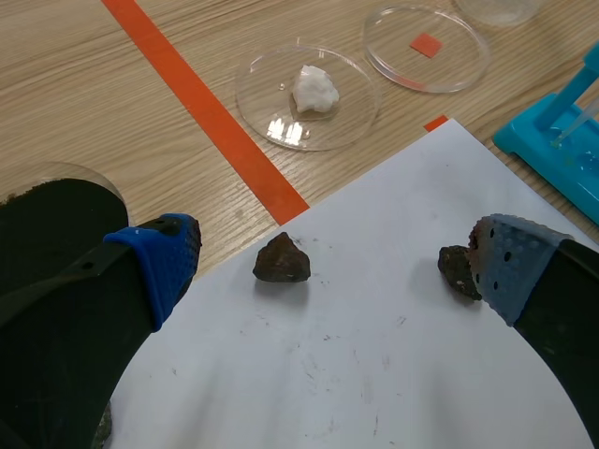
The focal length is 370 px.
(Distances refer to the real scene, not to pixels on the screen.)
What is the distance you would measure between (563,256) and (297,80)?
0.18m

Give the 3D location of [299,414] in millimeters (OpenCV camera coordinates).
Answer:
(-2, 76, 152)

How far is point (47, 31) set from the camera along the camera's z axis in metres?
0.24

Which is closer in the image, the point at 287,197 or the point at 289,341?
the point at 289,341

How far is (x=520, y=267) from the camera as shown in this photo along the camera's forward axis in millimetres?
90

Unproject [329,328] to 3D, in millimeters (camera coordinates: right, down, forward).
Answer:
(12, 45, 169)

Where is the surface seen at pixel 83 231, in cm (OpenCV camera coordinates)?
(-10.6, 0.0, 17.6)

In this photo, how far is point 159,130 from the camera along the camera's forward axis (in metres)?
0.21

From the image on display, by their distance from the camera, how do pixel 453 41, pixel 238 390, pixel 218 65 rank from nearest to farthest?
1. pixel 238 390
2. pixel 218 65
3. pixel 453 41

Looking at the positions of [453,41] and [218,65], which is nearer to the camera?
[218,65]

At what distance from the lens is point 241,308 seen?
0.556ft

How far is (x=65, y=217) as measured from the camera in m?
0.18

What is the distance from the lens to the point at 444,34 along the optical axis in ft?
0.90

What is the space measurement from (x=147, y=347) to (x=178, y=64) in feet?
0.58

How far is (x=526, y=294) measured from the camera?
8.9 cm

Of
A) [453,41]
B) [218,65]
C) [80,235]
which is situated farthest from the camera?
[453,41]

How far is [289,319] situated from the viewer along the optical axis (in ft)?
0.56

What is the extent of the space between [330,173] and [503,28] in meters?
0.20

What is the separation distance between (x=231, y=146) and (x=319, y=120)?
0.06 meters

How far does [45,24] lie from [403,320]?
0.959ft

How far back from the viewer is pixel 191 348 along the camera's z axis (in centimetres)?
16.0

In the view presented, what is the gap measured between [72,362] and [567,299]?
10.1 centimetres
